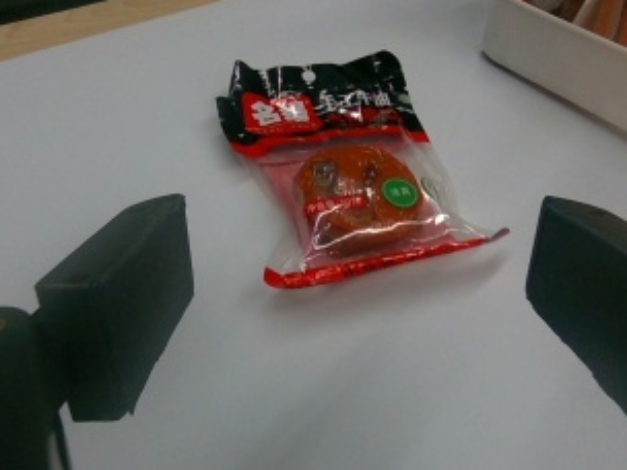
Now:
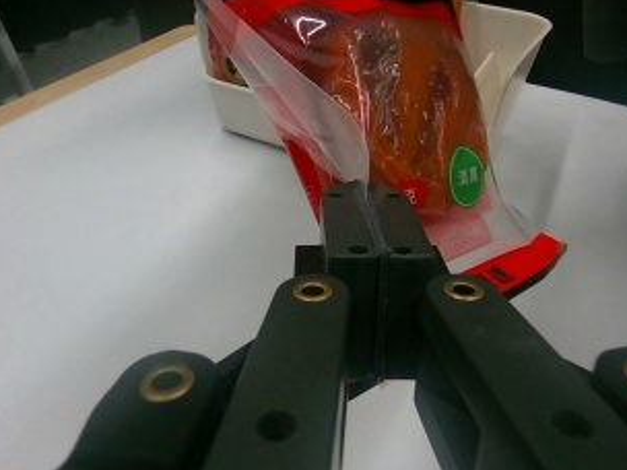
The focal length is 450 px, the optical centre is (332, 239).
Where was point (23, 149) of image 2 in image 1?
[276, 21]
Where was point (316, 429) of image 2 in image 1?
on the gripper
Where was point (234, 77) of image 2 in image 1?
[534, 0]
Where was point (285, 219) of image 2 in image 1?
[567, 170]
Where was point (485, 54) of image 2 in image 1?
out of view
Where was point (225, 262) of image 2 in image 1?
[514, 199]
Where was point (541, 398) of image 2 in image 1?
on the gripper
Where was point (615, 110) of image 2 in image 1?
out of view
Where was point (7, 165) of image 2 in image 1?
[263, 34]
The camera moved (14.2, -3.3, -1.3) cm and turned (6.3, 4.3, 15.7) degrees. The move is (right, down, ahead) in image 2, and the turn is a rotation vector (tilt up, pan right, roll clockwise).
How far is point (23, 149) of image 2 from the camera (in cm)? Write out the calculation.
Match in image 1: (276, 21)
Lens distortion: small
Without the rotation = (276, 21) rotated by (-6.3, -4.3, -15.7) degrees = (196, 102)
Shift in x = 196 - 23 = 173 px
Pixels from centre = 196 - 332 = -136 px
Depth = (focal length * move right - pixels from centre * move ahead) / shift = (450 * 14.2 - (-136) * (-1.3)) / 173 = (6390 - 176.8) / 173 = 6213.2 / 173 = 35.9 cm
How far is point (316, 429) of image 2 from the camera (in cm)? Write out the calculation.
Match in image 1: it moves with the camera, so can't triangulate
Depth by eye: about 5.1 cm
